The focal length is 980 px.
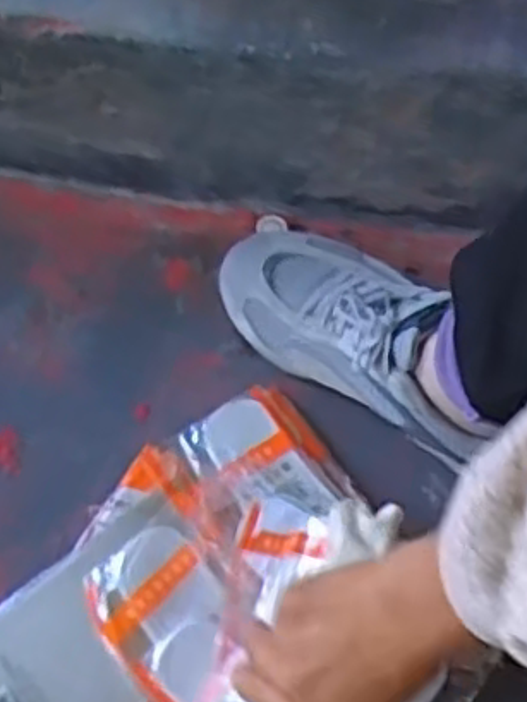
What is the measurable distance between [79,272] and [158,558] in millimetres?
203

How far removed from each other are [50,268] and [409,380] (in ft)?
0.865

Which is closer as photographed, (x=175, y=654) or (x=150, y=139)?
(x=175, y=654)

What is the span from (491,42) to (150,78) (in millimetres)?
203

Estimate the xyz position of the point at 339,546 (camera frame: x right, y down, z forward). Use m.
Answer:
(0.040, 0.099, 0.513)

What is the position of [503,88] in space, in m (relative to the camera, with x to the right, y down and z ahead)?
(0.139, -0.153, 0.547)

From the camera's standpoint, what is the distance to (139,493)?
0.625m

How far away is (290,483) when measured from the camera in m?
0.627

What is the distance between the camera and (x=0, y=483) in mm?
648

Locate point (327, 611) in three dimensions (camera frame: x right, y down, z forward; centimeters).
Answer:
(3.1, 12.2, 47.5)

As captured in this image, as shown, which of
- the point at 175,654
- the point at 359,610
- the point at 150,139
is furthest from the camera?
the point at 150,139

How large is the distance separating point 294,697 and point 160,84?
0.349 m

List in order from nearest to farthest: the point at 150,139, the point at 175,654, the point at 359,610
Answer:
the point at 359,610, the point at 175,654, the point at 150,139

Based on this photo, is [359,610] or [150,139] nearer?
[359,610]

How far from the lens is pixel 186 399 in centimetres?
66.8

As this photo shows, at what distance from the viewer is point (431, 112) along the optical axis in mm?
572

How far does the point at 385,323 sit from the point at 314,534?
0.132 metres

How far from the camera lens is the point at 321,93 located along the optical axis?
56.7cm

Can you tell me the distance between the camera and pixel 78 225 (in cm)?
69.9

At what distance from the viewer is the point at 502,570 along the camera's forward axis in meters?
0.350

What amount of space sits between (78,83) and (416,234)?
0.254 m

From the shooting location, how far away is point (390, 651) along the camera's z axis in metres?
0.454
